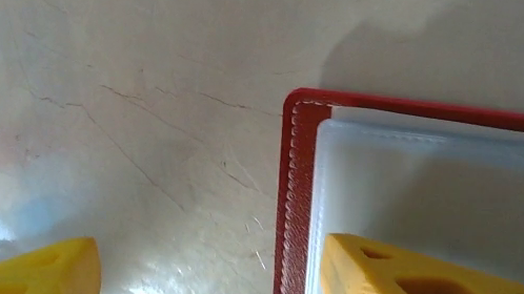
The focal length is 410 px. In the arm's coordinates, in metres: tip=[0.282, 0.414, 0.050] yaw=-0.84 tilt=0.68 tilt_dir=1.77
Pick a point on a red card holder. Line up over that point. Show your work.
Red card holder: pixel (418, 186)
Spot straight below the gripper: (275, 210)
Gap right in the image ≈ 0.037 m
Gap up in the image ≈ 0.015 m
Image right, in the arm's axes = (cos(yaw), sin(yaw)) = (cos(-0.84), sin(-0.84)) = (0.667, -0.745)
Image up, in the arm's axes = (-sin(yaw), cos(yaw)) = (0.745, 0.667)
Move = gap right × image right + gap up × image up = 0.037 × (0.667, -0.745) + 0.015 × (0.745, 0.667) = (0.036, -0.018) m
New position = tip + move = (0.282, 0.414) + (0.036, -0.018) = (0.318, 0.396) m
Length of the move = √(0.036² + (-0.018)²) = 0.040 m
Already lined up (within 0.02 m)? 0.040 ≥ 0.02, so no
